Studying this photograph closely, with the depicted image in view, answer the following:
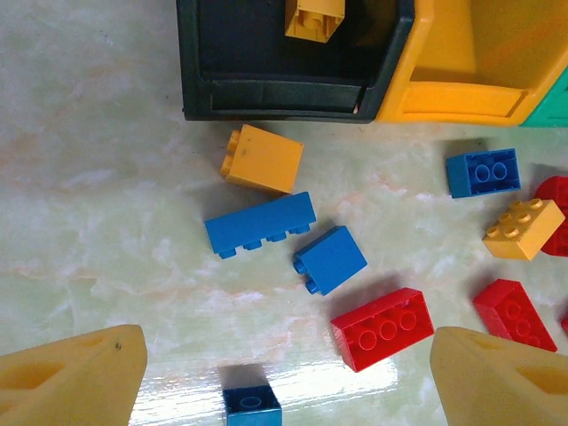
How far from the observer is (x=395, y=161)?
10.38 inches

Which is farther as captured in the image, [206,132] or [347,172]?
[347,172]

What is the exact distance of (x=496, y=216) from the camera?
0.936ft

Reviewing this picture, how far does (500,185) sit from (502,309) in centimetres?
9.3

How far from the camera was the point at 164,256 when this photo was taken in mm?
219

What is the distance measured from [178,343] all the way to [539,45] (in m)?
0.308

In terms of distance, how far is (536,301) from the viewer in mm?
292

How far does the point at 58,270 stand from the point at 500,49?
340mm

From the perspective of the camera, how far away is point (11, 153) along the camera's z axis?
20.0 cm

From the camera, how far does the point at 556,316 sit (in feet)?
0.971

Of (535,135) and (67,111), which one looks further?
(535,135)

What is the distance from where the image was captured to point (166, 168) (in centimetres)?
22.1

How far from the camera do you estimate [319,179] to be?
0.248m

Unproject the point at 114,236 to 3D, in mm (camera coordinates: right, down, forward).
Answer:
(-104, 15, 212)

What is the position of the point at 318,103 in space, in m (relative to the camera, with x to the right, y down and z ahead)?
(0.021, -0.067, 0.212)

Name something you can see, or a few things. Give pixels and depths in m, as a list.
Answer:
- black bin (284,93): 0.203 m

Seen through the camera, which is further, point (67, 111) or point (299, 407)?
point (299, 407)
